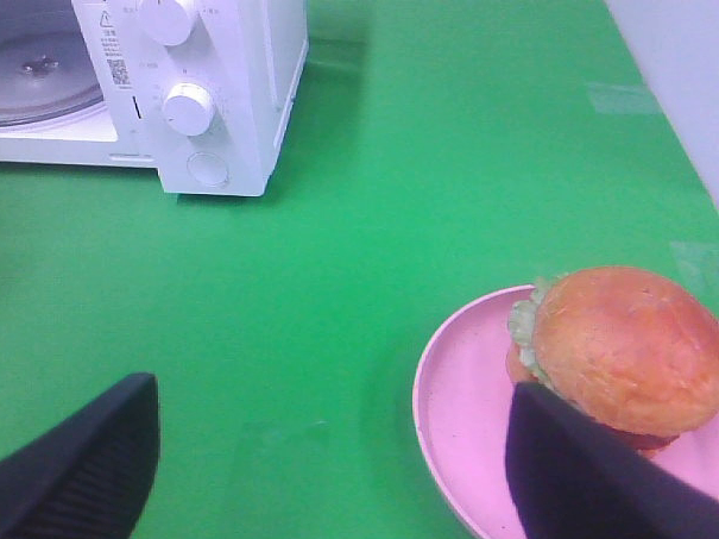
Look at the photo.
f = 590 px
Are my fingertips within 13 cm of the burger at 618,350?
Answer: nope
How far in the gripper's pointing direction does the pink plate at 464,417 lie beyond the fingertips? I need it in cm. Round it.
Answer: 22 cm
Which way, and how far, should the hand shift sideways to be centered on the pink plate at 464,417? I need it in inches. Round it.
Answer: right 3 in
